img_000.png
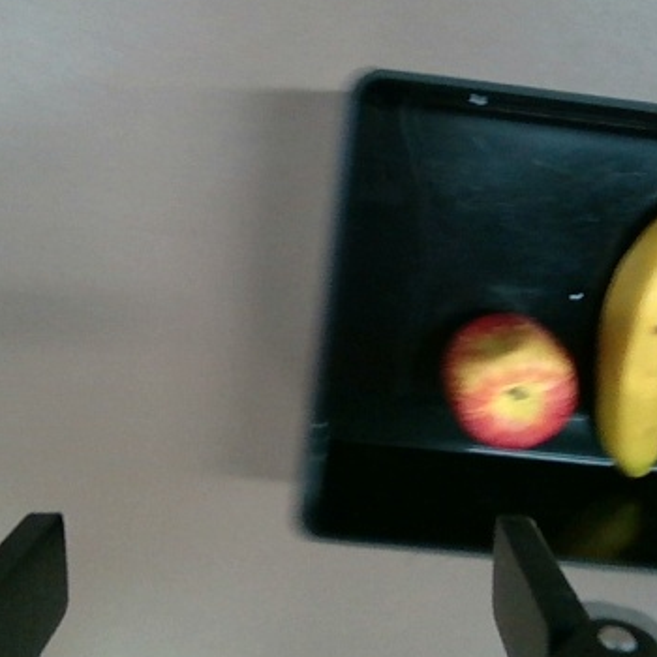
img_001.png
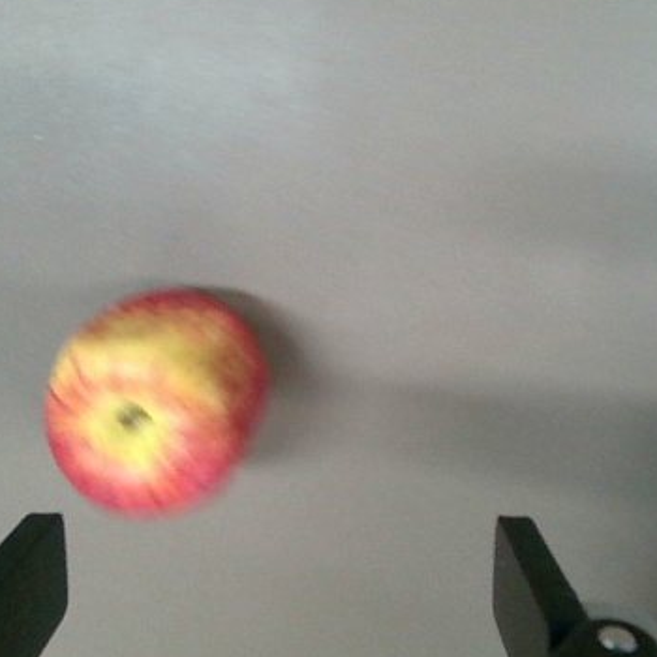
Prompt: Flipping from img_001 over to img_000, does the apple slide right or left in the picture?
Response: right

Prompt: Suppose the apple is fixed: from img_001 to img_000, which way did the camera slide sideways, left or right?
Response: left

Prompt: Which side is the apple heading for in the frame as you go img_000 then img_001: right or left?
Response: left

